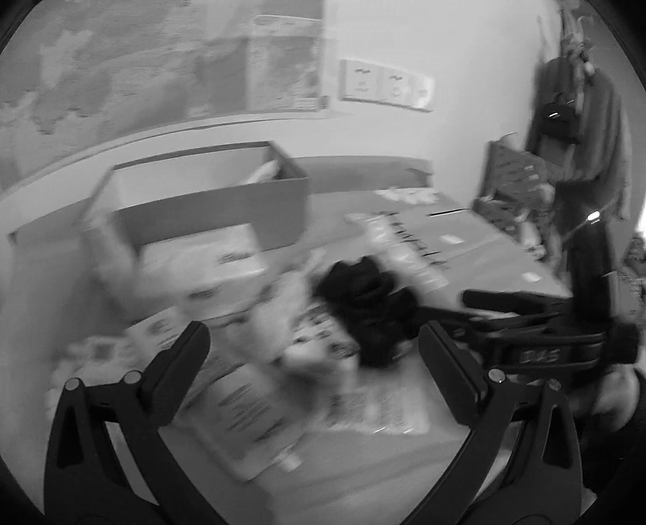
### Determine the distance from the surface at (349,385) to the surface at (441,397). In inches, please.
3.4in

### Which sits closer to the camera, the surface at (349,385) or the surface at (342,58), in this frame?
The surface at (349,385)

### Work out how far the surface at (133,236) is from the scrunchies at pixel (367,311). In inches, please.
9.6in

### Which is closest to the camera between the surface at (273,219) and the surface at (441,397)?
The surface at (441,397)

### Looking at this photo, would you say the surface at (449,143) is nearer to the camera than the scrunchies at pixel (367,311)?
No

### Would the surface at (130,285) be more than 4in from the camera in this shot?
Yes

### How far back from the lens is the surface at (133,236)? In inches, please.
8.5in

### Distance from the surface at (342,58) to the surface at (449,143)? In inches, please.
15.3in

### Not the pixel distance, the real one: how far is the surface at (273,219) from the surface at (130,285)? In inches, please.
7.0in

